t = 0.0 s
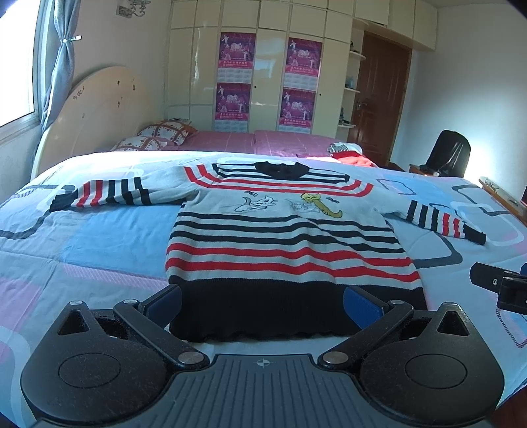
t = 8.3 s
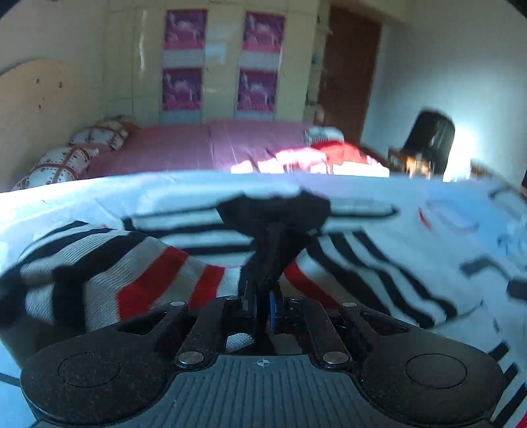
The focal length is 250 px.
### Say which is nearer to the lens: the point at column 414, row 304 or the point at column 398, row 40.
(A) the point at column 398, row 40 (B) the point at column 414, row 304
(B) the point at column 414, row 304

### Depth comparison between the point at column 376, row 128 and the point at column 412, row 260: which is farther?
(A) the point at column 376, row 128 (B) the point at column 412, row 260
(A) the point at column 376, row 128

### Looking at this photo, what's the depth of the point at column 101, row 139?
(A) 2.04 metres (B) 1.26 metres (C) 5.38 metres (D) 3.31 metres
(B) 1.26 metres

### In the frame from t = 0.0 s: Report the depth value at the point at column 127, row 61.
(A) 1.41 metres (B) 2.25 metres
(A) 1.41 metres

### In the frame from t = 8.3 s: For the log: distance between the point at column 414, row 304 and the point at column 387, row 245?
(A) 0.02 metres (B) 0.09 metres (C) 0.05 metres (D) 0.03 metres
(B) 0.09 metres

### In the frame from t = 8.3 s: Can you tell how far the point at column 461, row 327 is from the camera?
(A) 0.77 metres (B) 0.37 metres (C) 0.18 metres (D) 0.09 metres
(C) 0.18 metres

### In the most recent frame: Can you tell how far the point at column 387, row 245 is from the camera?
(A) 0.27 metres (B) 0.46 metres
(A) 0.27 metres

